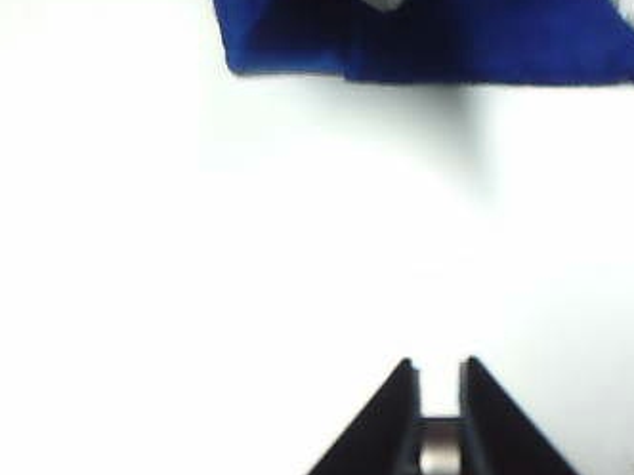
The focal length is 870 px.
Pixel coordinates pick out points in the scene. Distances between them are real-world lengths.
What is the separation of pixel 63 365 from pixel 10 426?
2.3 cm

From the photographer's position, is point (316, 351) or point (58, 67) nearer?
point (316, 351)

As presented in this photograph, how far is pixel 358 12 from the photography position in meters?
0.39

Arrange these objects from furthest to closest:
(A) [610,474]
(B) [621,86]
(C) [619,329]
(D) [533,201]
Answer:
(B) [621,86]
(D) [533,201]
(C) [619,329]
(A) [610,474]

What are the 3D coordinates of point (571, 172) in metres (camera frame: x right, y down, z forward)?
(0.106, -0.027, 0.352)

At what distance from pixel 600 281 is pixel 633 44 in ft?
0.41

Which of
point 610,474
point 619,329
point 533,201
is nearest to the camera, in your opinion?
point 610,474

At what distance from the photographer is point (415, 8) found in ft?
1.27

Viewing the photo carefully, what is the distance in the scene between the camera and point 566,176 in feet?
1.15

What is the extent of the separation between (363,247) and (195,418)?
0.283ft

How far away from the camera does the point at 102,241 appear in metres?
0.33

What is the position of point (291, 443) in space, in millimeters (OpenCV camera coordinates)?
(-7, 63, 280)

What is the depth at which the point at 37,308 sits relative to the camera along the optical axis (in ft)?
1.01

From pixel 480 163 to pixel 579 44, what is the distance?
7.8 cm

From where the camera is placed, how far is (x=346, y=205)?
33.9 cm

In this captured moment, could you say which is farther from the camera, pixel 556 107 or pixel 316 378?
pixel 556 107

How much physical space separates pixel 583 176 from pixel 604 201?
0.01 m

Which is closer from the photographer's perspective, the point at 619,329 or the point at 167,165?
the point at 619,329

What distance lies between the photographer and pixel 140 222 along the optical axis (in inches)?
13.12

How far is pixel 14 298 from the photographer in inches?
12.27

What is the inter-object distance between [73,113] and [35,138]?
0.061 feet

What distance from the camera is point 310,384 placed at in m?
0.29

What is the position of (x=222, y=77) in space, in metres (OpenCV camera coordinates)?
(-0.041, -0.070, 0.383)
